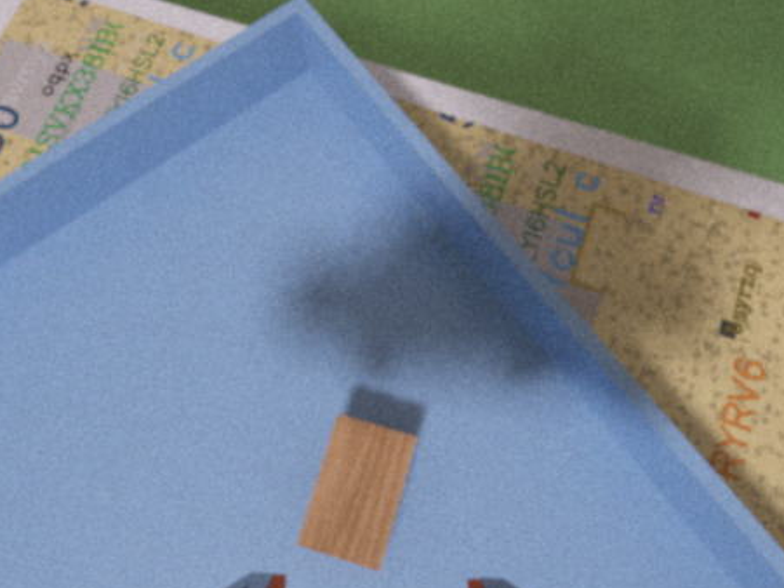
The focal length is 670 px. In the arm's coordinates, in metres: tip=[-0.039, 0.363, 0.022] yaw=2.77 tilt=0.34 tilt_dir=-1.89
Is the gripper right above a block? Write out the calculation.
Block: pixel (357, 493)
Spot straight below the gripper: (381, 560)
Offset right in the picture ≈ -0.007 m
Offset up in the picture ≈ 0.018 m
Picture right, in the arm's axes = (cos(yaw), sin(yaw)) = (cos(2.77), sin(2.77)) = (-0.932, 0.363)
Picture up, in the arm's axes = (-sin(yaw), cos(yaw)) = (-0.363, -0.932)
Move = offset right × picture right + offset up × picture up = -0.007 × (-0.932, 0.363) + 0.018 × (-0.363, -0.932) = (0.000, -0.019) m
New position = tip + move = (-0.039, 0.363) + (0.000, -0.019) = (-0.039, 0.344) m
Length of the move = √(0.000² + (-0.019)²) = 0.019 m
Lined up (within 0.02 m)? 0.019 < 0.02, so yes
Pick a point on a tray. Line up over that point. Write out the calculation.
Tray: pixel (197, 397)
Spot straight below the gripper: (381, 560)
Offset right in the picture ≈ -0.060 m
Offset up in the picture ≈ 0.045 m
Picture right, in the arm's axes = (cos(yaw), sin(yaw)) = (cos(2.77), sin(2.77)) = (-0.932, 0.363)
Picture up, in the arm's axes = (-sin(yaw), cos(yaw)) = (-0.363, -0.932)
Move = offset right × picture right + offset up × picture up = -0.060 × (-0.932, 0.363) + 0.045 × (-0.363, -0.932) = (0.040, -0.064) m
New position = tip + move = (-0.039, 0.363) + (0.040, -0.064) = (0.001, 0.299) m
Length of the move = √(0.040² + (-0.064)²) = 0.075 m
Lined up already (within 0.02 m)? 0.075 ≥ 0.02, so no
